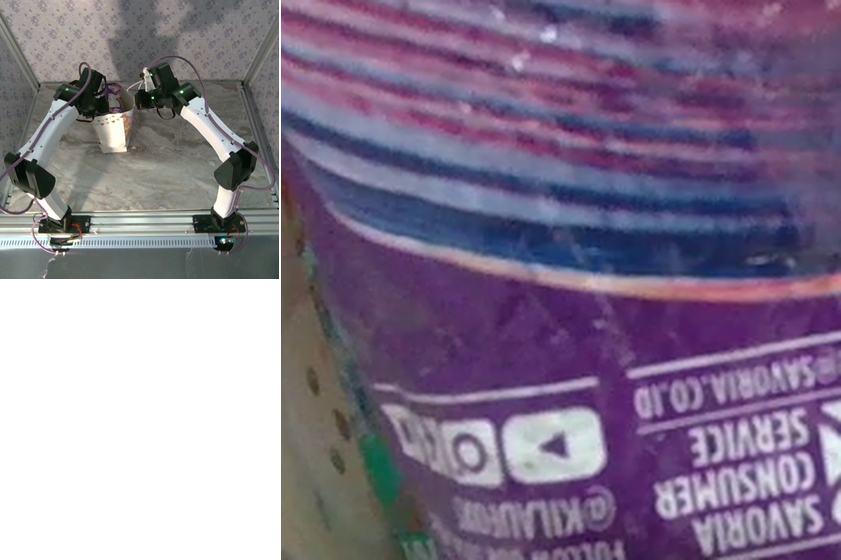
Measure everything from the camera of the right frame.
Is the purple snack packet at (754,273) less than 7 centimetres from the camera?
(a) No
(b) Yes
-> b
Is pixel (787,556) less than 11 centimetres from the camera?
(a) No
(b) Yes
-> b
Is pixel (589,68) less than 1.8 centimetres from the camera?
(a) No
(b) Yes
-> a
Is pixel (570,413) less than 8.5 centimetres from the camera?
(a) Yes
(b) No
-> a
